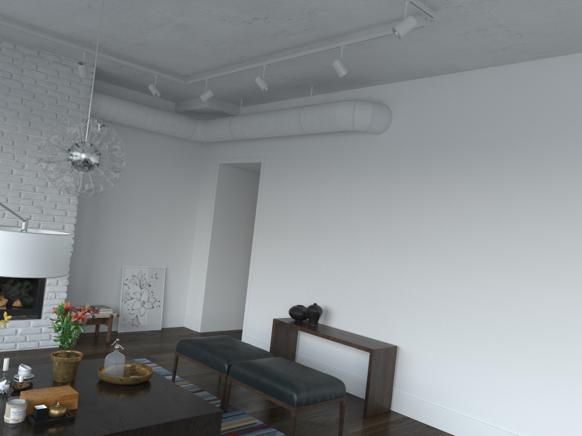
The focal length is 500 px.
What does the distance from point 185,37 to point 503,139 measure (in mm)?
2925

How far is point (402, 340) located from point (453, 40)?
8.91 feet

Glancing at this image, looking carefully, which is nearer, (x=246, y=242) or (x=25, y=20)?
(x=25, y=20)

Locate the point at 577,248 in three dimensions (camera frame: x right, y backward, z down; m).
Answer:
(2.16, -3.80, 0.23)

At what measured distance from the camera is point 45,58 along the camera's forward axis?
17.8ft

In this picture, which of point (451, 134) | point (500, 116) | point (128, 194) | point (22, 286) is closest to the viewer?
point (500, 116)

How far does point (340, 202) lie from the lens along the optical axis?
5537 millimetres

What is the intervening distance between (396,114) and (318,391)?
2.82 m

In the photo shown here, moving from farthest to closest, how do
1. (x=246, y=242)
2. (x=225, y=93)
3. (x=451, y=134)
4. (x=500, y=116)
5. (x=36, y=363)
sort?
(x=246, y=242)
(x=225, y=93)
(x=36, y=363)
(x=451, y=134)
(x=500, y=116)

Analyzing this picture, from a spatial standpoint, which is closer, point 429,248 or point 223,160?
point 429,248

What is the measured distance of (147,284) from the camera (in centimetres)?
698

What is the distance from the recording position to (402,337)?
15.8 feet

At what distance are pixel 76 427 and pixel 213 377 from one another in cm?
252

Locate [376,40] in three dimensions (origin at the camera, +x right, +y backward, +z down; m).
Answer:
(0.70, -4.12, -1.45)

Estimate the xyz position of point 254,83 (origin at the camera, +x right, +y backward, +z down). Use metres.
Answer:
(-0.42, -5.75, -1.54)

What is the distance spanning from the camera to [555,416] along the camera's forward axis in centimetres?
380

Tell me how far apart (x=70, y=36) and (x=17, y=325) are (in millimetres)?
3041

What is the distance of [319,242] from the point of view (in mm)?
5699

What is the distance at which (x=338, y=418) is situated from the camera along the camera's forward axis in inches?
174

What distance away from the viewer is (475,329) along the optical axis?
4.31 meters

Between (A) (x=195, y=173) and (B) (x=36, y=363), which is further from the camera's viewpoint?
(A) (x=195, y=173)

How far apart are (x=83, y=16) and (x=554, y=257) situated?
4.34 metres

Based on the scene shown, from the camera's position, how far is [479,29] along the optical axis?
3.70 meters
